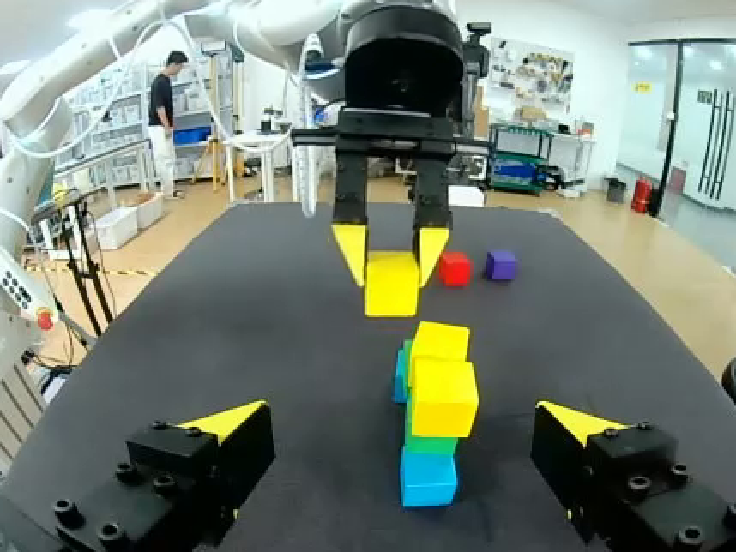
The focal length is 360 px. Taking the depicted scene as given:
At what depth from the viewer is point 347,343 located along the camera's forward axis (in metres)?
0.337

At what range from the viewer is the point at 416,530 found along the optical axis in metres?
0.174

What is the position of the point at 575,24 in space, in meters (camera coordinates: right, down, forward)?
(2.545, -3.326, 3.285)

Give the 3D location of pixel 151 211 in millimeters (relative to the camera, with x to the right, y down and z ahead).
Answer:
(-1997, -582, 2867)

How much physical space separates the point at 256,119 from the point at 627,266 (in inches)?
167.21

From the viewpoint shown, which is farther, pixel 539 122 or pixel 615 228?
pixel 539 122

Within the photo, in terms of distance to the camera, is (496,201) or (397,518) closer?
(397,518)

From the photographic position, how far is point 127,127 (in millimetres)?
3851

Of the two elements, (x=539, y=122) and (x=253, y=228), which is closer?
(x=253, y=228)

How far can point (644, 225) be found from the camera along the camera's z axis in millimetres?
3049

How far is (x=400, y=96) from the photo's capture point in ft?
0.711

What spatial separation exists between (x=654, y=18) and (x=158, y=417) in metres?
5.401

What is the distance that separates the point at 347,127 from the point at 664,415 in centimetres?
34.8

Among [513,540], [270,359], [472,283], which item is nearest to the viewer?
[513,540]

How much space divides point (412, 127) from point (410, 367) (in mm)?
151

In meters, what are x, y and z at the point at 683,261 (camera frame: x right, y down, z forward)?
(2.715, -0.142, 2.269)

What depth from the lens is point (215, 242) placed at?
0.550 m

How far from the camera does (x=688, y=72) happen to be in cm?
237.7

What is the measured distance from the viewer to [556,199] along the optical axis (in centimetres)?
362.5

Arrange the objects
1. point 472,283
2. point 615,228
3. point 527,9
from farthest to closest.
1. point 527,9
2. point 615,228
3. point 472,283

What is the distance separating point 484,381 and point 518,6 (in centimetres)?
490.8

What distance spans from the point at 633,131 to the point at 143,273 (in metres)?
5.584

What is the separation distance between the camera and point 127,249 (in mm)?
2426
